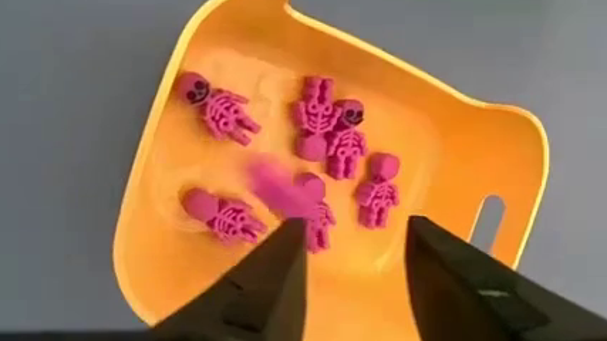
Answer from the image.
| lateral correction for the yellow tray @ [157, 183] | left |
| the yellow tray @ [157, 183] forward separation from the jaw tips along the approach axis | 6.3 centimetres |
